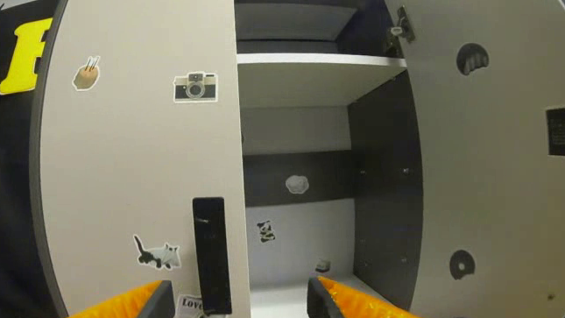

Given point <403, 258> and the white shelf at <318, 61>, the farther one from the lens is point <403, 258>.
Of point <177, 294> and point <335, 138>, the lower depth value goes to point <177, 294>.
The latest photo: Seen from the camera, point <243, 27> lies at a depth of 506 millimetres.
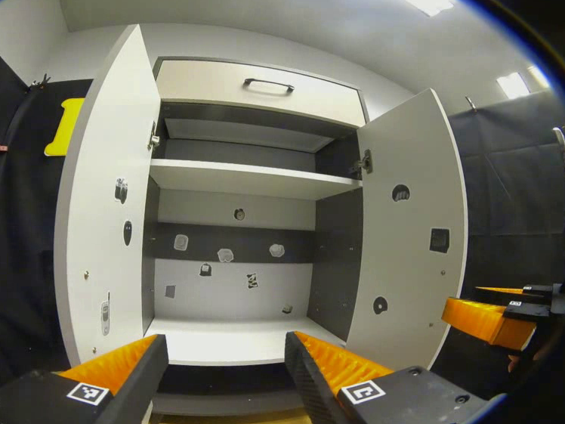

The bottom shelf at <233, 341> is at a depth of 558 millimetres.
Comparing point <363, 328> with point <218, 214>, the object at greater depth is point <218, 214>.
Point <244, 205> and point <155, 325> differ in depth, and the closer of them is point <155, 325>.
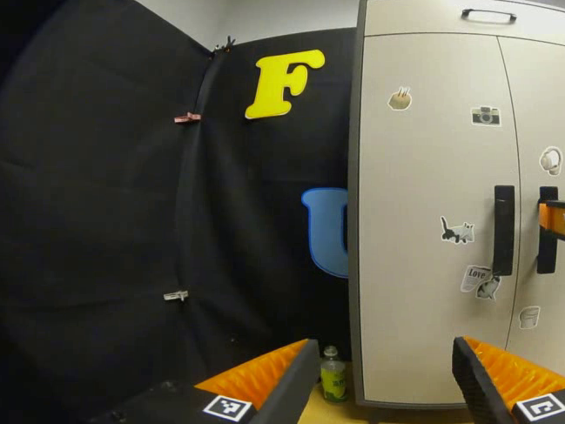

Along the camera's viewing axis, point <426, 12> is 362 millimetres out.
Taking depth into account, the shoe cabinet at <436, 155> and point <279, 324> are 869 millimetres apart.
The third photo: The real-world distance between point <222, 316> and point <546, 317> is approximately 1041 millimetres.
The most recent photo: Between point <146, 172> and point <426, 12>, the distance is 916 millimetres.
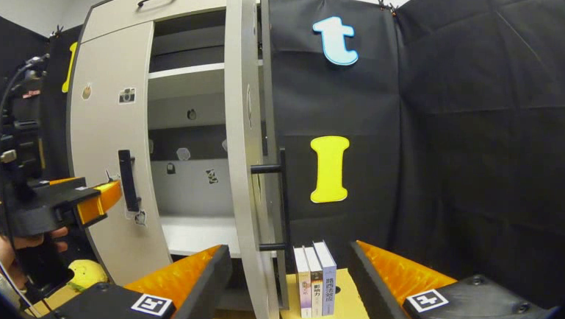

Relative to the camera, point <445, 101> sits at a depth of 204 millimetres.
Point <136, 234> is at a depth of 134 millimetres.
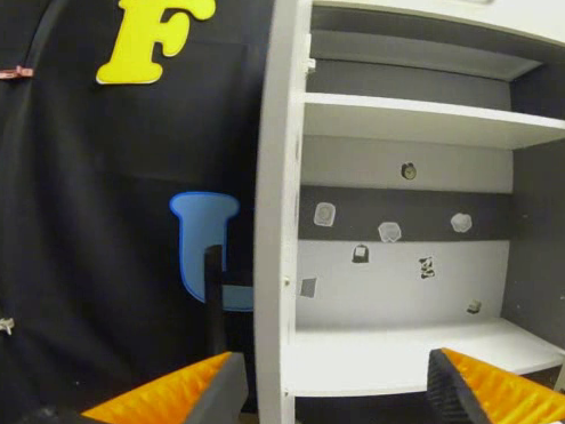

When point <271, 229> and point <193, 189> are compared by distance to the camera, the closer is point <271, 229>.
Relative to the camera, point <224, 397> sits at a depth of 125 millimetres.
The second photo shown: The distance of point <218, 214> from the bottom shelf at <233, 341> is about 441 millimetres.
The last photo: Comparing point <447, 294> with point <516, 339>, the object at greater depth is point <447, 294>.
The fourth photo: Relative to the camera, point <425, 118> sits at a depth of 241 millimetres.
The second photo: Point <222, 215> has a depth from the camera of 752 millimetres.
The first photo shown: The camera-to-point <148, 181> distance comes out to 273 millimetres.
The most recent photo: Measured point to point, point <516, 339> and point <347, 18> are 763 millimetres apart.
